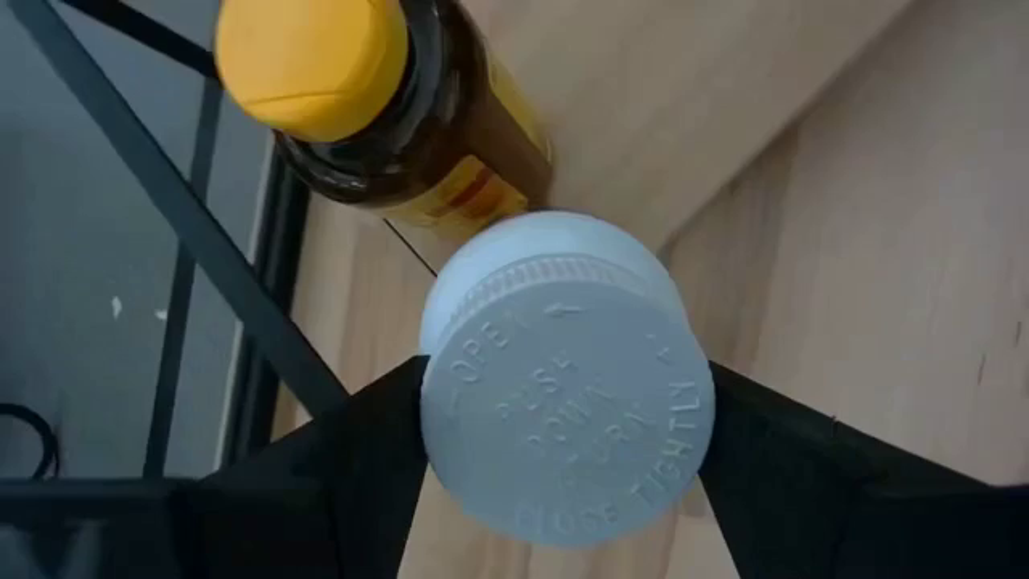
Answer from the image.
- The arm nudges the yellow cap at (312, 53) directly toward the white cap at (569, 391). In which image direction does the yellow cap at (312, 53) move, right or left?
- right
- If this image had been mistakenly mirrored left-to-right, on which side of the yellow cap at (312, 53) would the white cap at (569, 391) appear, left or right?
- left
